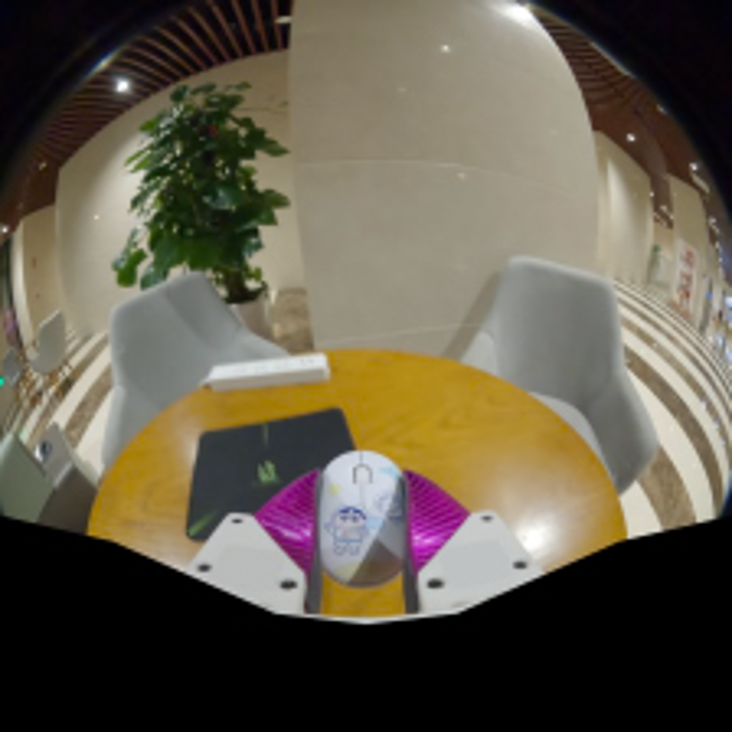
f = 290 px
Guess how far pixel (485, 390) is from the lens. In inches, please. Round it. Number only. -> 19
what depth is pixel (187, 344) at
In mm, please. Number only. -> 965
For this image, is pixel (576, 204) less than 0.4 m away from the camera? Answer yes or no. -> No.
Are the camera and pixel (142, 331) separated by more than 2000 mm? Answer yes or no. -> No.
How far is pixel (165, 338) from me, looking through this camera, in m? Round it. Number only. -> 0.90
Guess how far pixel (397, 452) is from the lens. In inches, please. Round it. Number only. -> 15
